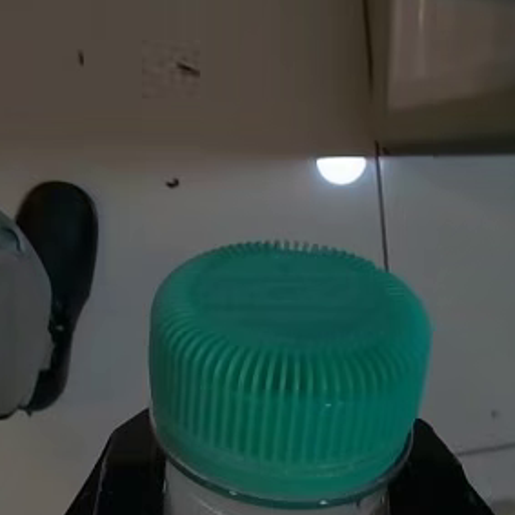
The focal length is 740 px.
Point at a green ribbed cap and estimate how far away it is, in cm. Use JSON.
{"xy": [292, 348], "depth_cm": 6.8}
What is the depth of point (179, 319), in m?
0.072
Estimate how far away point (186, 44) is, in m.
0.641
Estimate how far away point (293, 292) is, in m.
0.076
